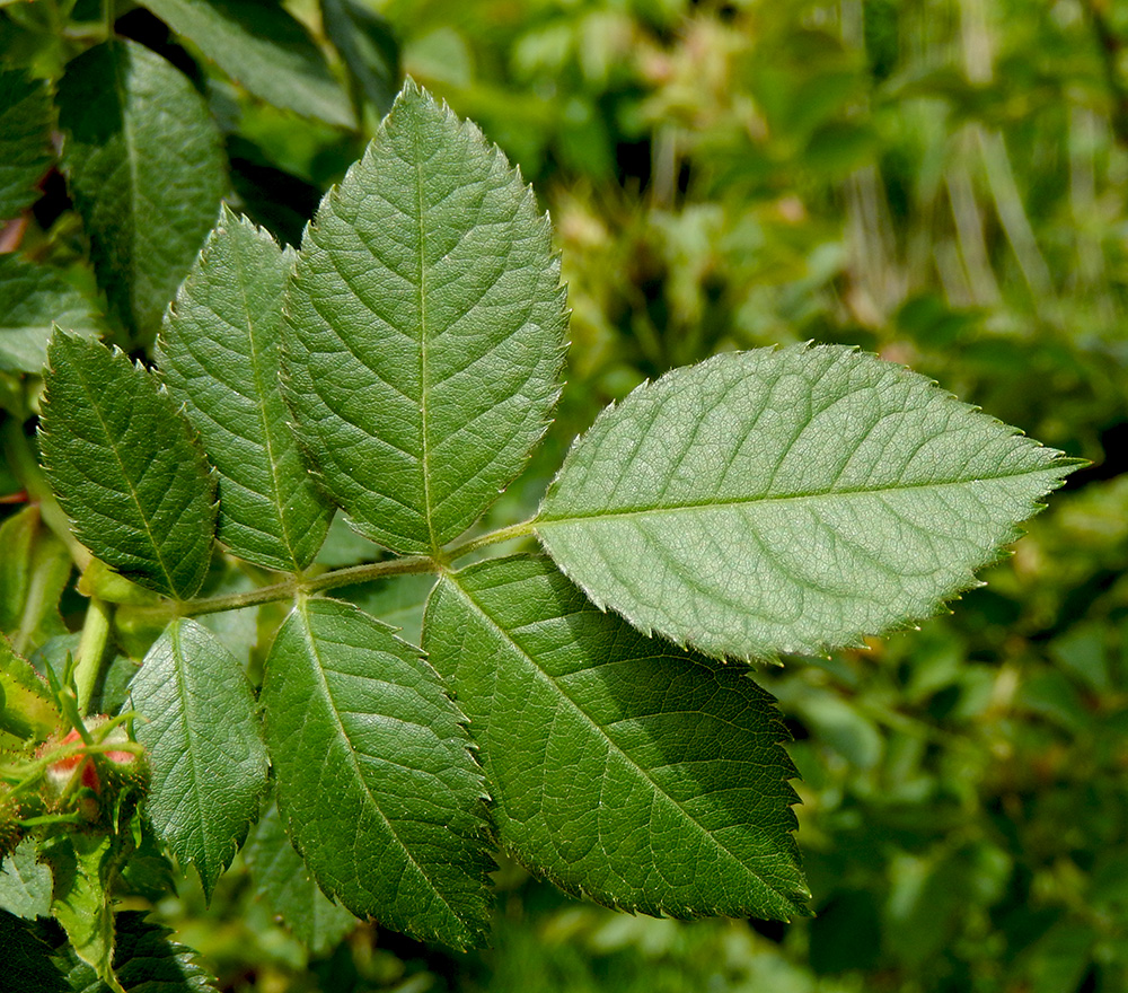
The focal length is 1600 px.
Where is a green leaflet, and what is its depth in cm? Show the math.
Pixel: (789, 499)
Endpoints: (536, 526), (1068, 472)
Size in pixels = √((1068 - 536)² + (526 - 472)²) = 535 px
Actual size ≈ 4.0 cm
Distance from the camera = focal length · actual size / size in pixels = 1600 · 4.0 / 535 = 12.0 cm
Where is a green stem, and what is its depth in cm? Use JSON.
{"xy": [91, 651], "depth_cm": 13.2}
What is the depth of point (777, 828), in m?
0.121
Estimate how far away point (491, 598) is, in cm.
12.7
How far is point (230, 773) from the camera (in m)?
0.125
